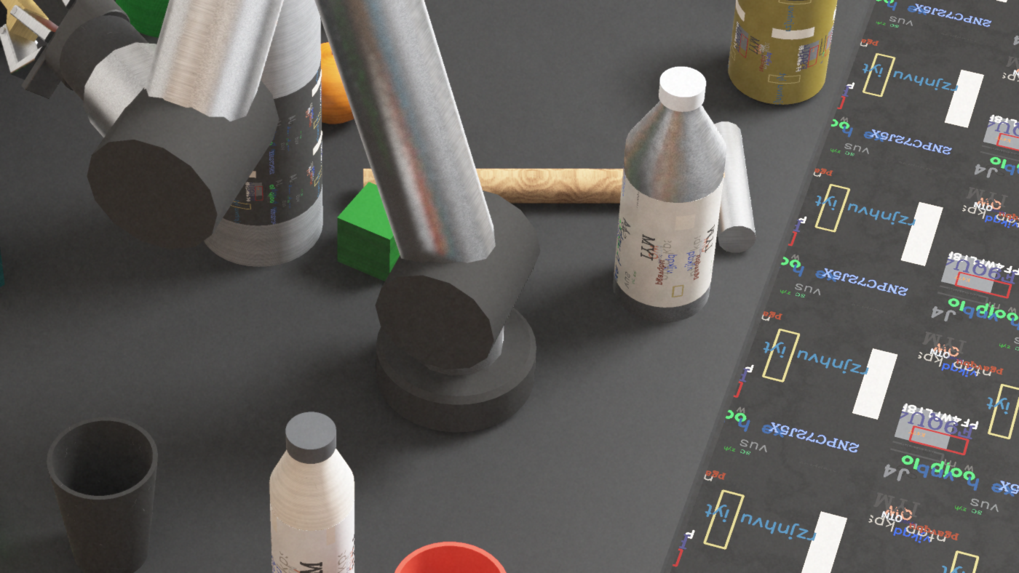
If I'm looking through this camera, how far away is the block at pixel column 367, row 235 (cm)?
It's 200 centimetres away.
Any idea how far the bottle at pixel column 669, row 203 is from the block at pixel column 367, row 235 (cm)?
Best guess: 22 centimetres.
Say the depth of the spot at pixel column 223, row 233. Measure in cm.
Its depth is about 201 centimetres.
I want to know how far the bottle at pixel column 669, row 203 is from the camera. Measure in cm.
The camera is 192 centimetres from the bottle at pixel column 669, row 203.
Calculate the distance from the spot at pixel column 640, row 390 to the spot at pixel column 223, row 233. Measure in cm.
~31 centimetres
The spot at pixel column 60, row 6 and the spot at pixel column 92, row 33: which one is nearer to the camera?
The spot at pixel column 92, row 33 is the nearer one.
